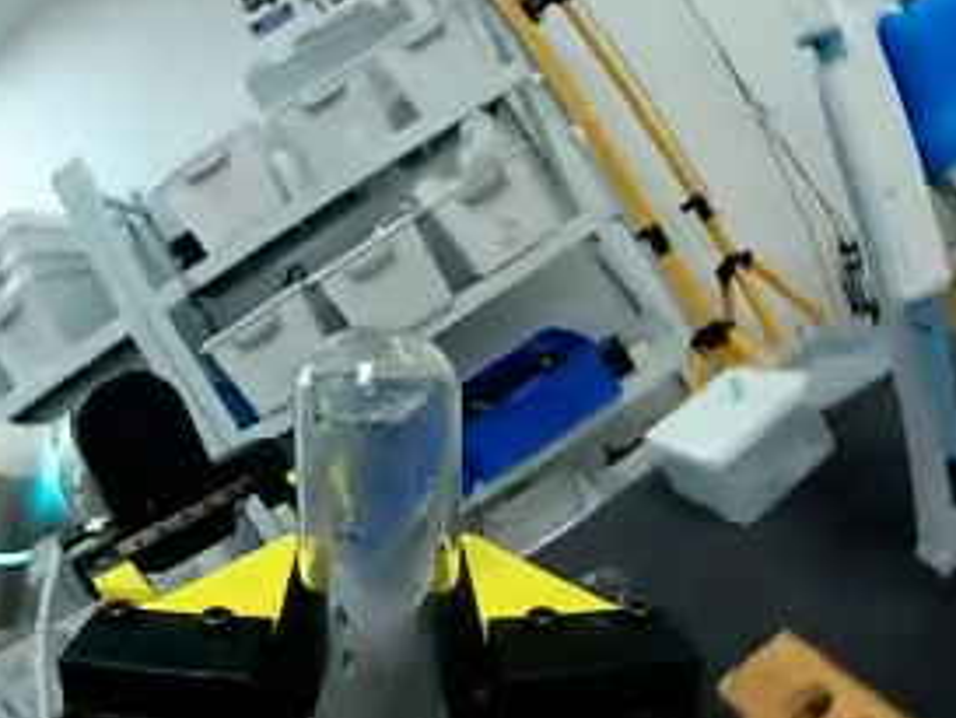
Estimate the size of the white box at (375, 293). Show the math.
True size ≈ 23.9 cm
Edge pixels: (345, 315), (428, 257)
Size in the image = √((428 − 345)² + (315 − 257)²) = 101 px
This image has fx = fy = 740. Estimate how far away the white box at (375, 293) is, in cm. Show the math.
Distance from the camera = focal length × true size ÷ size in the image = 740 × 23.9 ÷ 101 = 175.1 cm
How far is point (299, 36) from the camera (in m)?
2.377
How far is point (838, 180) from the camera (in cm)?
231.3
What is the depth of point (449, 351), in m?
2.340
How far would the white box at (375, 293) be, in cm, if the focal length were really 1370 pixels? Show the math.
Distance from the camera = focal length × true size ÷ size in the image = 1370 × 23.9 ÷ 101 = 324.2 cm
